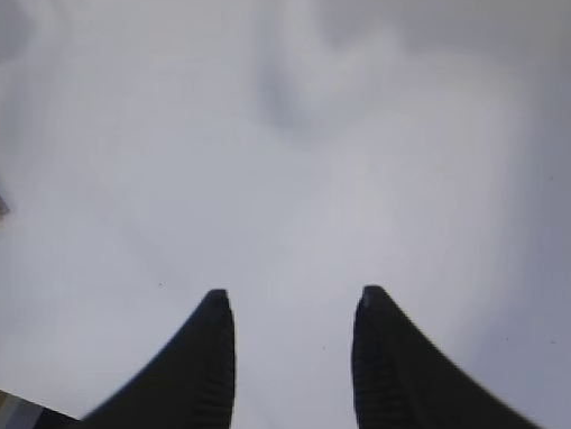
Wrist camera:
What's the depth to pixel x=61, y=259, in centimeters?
Estimated at 31 cm.
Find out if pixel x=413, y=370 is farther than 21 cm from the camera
nope
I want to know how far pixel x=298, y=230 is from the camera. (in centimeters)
It's roughly 28 cm from the lens.
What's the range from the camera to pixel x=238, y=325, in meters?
That's 0.30 m.
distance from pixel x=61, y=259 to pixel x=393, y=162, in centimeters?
Somewhere around 19 cm.
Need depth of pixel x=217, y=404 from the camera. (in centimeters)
About 10 cm.
